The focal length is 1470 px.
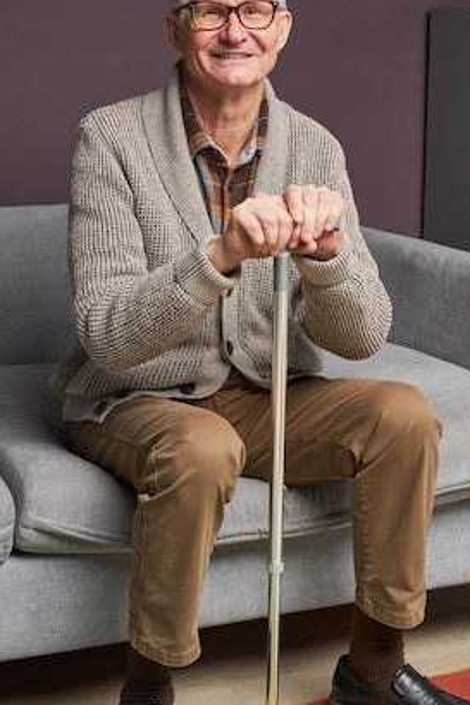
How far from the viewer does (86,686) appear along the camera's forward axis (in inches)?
93.4

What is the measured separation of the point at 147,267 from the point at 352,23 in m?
1.36

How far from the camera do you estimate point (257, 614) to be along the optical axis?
2.31 m

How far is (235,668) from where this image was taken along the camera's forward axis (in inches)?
96.0

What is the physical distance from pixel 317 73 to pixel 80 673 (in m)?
1.54

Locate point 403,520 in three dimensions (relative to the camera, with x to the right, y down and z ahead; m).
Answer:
(0.25, 0.25, 2.14)

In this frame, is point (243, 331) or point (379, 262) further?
point (379, 262)

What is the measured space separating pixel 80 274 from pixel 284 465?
0.42 m

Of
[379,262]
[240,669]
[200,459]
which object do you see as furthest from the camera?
[379,262]

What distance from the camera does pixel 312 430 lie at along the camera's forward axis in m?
2.20

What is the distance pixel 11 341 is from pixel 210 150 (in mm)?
728

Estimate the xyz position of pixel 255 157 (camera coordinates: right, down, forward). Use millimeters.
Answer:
(32, -307, 2303)

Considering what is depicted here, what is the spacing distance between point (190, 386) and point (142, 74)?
3.61 feet

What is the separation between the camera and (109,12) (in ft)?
10.1

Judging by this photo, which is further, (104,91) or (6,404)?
(104,91)

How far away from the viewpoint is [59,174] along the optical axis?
3.10m

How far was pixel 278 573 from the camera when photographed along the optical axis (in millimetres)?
2028

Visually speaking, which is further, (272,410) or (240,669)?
(240,669)

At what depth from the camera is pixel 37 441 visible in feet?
7.48

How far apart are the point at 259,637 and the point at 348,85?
1393 mm

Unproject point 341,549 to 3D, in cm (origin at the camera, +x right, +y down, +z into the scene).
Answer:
(17, 32, 237)

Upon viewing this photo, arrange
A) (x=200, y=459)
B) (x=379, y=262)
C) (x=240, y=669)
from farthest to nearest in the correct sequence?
(x=379, y=262), (x=240, y=669), (x=200, y=459)

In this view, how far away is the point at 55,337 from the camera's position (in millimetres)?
2834
